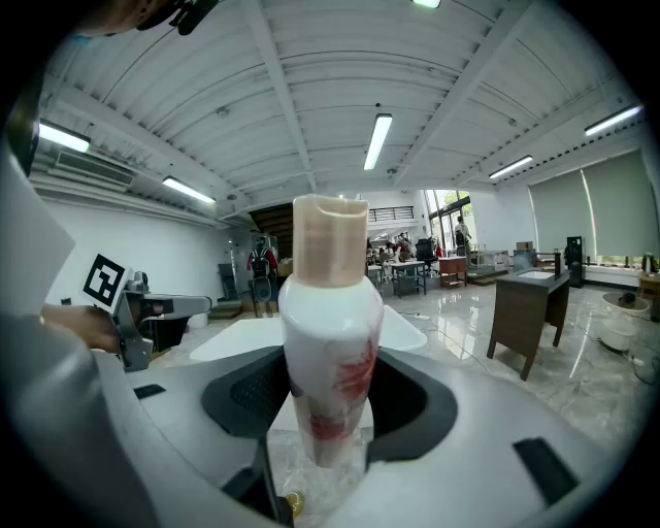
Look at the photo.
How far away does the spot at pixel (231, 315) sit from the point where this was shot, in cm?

Around 315.5 centimeters

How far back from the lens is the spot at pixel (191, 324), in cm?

Around 254.6 centimeters

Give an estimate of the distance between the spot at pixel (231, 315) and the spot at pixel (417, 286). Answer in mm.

Around 4496 millimeters

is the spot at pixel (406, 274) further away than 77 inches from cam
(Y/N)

Y

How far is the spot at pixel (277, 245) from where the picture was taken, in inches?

Around 175.5 inches

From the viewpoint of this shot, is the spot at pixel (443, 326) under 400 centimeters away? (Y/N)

Y

